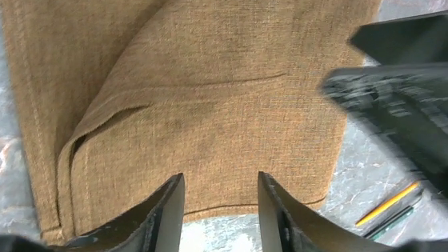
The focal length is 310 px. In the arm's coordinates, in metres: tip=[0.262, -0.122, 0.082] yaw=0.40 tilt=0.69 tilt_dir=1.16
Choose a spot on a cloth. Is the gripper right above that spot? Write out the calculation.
Cloth: at (161, 62)
Going straight down, the gripper lands at: (163, 129)
Offset right in the picture ≈ -0.003 m
Offset up in the picture ≈ 0.047 m
Picture right, in the arm's axes = (cos(yaw), sin(yaw)) = (cos(0.40), sin(0.40)) = (0.921, 0.389)
Picture up, in the arm's axes = (-sin(yaw), cos(yaw)) = (-0.389, 0.921)
Move = offset right × picture right + offset up × picture up = -0.003 × (0.921, 0.389) + 0.047 × (-0.389, 0.921) = (-0.021, 0.042) m
Target = tip + move = (0.262, -0.122) + (-0.021, 0.042) = (0.241, -0.080) m
Distance to move = √((-0.021)² + 0.042²) = 0.047 m
Lined up (within 0.02 m)? 0.047 ≥ 0.02, so no
